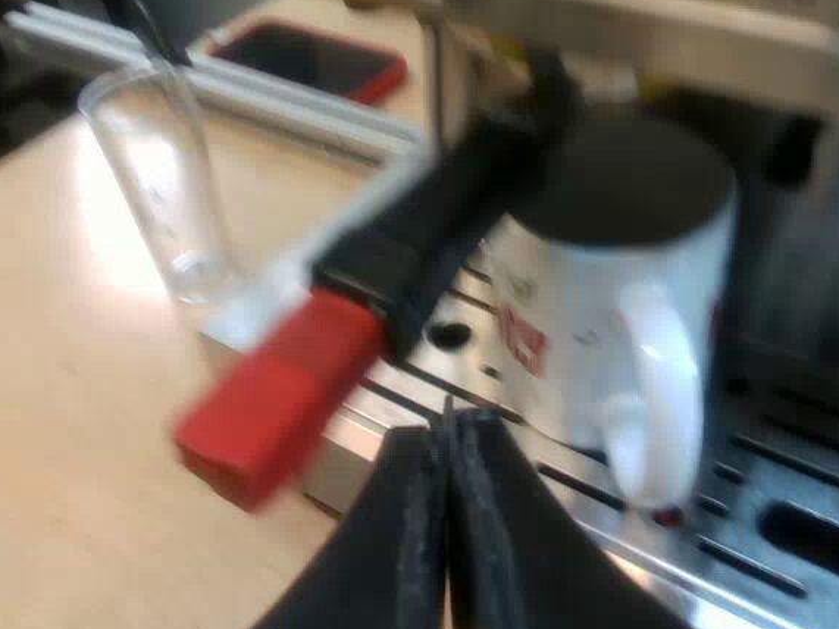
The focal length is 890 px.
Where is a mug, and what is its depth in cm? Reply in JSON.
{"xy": [607, 266], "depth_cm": 26.8}
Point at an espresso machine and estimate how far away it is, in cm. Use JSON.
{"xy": [767, 24], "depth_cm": 16.6}
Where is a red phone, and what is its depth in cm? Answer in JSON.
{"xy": [326, 63], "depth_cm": 65.2}
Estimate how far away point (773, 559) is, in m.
0.300
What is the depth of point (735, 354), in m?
0.367
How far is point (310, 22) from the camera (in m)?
0.729
